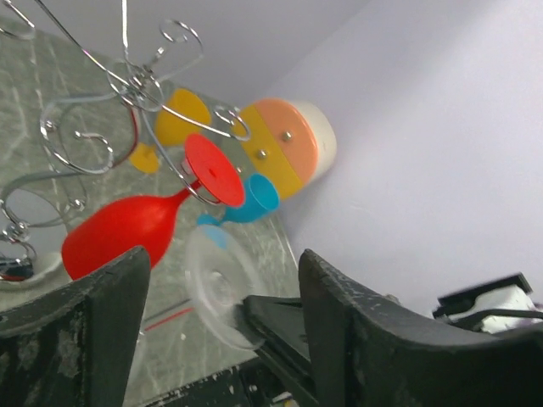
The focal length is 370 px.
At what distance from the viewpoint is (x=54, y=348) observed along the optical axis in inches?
2.66

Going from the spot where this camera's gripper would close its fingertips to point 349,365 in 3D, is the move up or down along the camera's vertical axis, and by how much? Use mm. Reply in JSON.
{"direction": "down", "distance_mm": 17}

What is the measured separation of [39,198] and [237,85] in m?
0.702

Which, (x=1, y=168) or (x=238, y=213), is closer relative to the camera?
(x=1, y=168)

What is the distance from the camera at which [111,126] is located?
70.4 centimetres

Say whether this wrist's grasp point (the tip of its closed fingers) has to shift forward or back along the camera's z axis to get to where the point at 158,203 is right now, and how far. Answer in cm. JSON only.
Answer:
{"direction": "forward", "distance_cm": 17.8}

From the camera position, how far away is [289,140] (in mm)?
813

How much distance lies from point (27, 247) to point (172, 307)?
0.809ft

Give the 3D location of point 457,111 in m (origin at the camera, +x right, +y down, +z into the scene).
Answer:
(0.408, -0.203, 0.842)

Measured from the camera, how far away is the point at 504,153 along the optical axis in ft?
2.597

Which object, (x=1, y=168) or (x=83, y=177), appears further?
(x=83, y=177)

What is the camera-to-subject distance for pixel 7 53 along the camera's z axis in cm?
59.6

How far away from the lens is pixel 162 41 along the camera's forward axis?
823mm

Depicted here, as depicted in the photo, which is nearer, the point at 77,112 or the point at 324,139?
the point at 77,112

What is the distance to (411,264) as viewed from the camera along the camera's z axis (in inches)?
34.56

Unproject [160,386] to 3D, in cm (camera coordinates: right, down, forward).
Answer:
(-16.6, 27.4, 53.2)

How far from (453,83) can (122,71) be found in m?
0.751

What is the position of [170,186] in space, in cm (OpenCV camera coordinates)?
(-21.2, -3.7, 75.6)

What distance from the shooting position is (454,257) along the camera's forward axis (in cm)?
83.1

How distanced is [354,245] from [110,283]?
2.953ft

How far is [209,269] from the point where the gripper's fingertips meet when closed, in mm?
40

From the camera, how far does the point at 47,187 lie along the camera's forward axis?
53.9cm

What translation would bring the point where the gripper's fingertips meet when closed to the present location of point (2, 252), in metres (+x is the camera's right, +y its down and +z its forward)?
(-0.318, 0.043, 0.281)

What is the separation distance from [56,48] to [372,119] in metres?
0.733

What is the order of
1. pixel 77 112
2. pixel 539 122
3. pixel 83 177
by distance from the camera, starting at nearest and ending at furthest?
pixel 83 177 < pixel 77 112 < pixel 539 122

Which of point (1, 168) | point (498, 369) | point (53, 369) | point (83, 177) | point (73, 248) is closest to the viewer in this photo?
point (498, 369)

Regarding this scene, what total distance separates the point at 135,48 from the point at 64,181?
1.327ft
